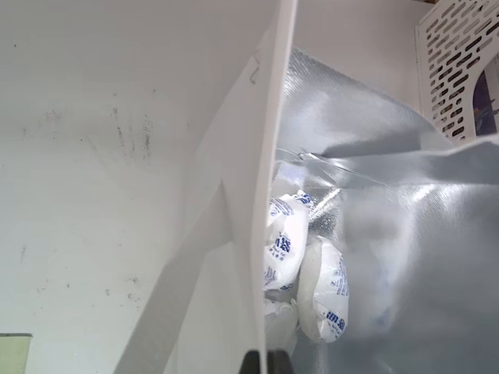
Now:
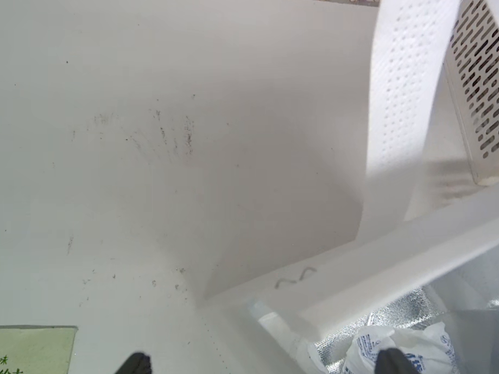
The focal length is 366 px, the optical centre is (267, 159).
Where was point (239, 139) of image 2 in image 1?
[199, 142]
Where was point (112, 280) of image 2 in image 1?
[66, 289]
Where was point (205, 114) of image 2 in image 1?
[165, 113]
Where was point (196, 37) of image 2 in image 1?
[160, 19]
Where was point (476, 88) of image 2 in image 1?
[442, 98]
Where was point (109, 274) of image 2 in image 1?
[63, 284]
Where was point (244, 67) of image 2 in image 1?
[210, 58]
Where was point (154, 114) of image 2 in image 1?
[111, 111]
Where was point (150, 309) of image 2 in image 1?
[103, 317]
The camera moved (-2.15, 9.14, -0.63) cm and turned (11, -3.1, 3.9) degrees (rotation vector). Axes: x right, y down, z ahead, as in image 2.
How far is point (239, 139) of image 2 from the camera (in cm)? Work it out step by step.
In image 1: (199, 142)
Lens distortion: small
Corrected for the turn = (199, 142) rotated by (-11, 3.1, -3.9) degrees = (220, 216)
Shift in y = 216 - 139 = 77 px
Pixels from centre = 216 - 159 = 57 px
Depth = (focal length * move down - pixels from centre * move ahead) / shift = (366 * 9.14 - 57 * (-0.63)) / 77 = (3345.24 - (-35.91)) / 77 = 3381.15 / 77 = 43.9 cm
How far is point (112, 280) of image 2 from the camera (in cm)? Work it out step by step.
In image 1: (66, 289)
Lens distortion: small, but non-square pixels can throw off triangulation
Depth ~ 33.9 cm
